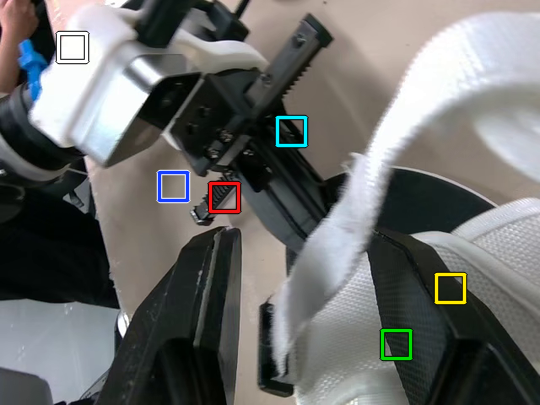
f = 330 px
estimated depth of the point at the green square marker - 0.08 m
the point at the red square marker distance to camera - 0.17 m
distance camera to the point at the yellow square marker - 0.07 m
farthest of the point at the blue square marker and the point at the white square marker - the point at the blue square marker
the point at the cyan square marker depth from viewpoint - 0.17 m
